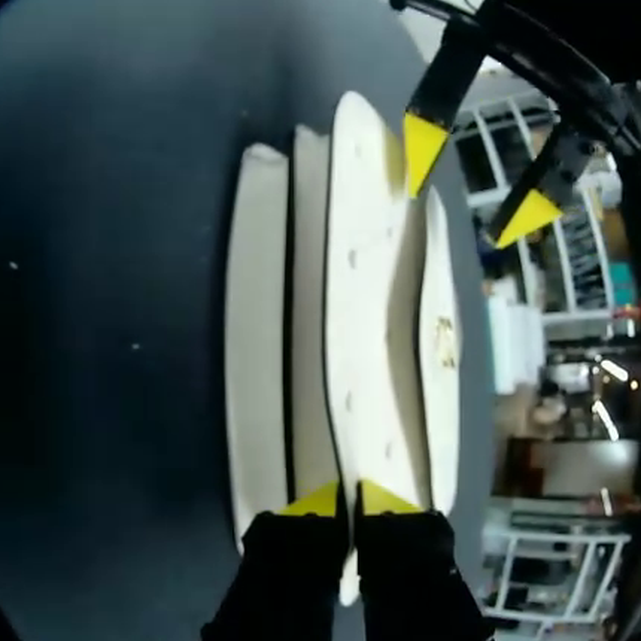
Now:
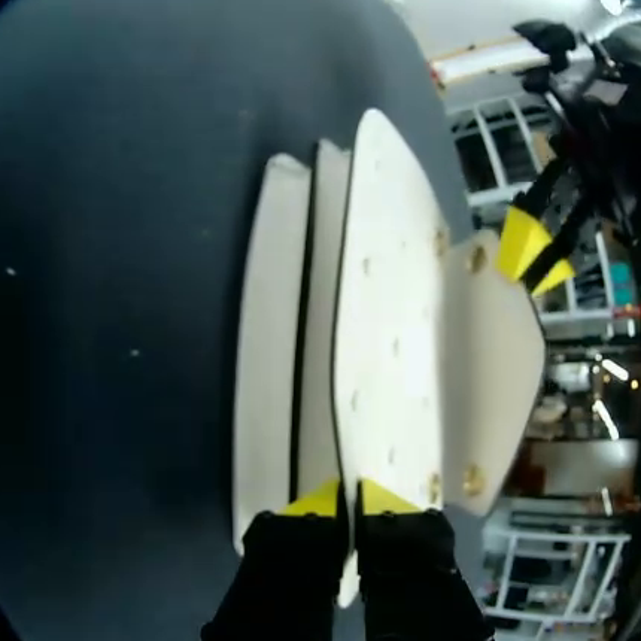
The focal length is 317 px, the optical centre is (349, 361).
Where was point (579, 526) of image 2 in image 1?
[579, 527]
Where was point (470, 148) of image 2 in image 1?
[469, 149]
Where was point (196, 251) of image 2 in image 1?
[186, 247]
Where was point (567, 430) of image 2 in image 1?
[566, 430]
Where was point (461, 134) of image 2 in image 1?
[461, 135]
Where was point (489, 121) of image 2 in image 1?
[489, 122]
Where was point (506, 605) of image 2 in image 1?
[505, 606]
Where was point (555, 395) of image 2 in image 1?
[554, 396]
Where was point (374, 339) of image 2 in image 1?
[366, 335]
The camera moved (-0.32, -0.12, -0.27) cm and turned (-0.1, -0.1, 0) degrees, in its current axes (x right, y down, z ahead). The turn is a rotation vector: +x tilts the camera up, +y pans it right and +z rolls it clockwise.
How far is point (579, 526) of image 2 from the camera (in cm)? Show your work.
Match in image 1: (579, 527)
Lens distortion: too large to triangulate
Depth ≈ 209.6 cm
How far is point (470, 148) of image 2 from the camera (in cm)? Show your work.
Match in image 1: (469, 149)
Lens distortion: too large to triangulate
Depth ≈ 299.3 cm
